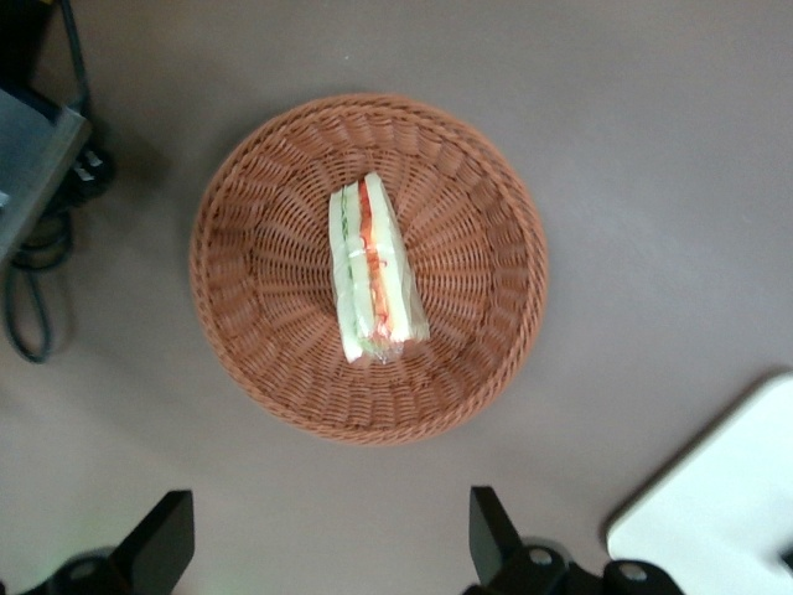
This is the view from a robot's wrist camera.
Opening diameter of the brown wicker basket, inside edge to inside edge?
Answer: Around 0.28 meters
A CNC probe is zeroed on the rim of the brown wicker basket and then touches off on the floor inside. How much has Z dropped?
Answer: Around 0.04 meters
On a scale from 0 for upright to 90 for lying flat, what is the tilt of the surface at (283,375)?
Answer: Around 32 deg
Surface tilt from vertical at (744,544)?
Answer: Around 89 deg
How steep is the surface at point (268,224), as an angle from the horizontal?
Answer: Around 3 deg
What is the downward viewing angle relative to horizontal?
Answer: Around 74 deg
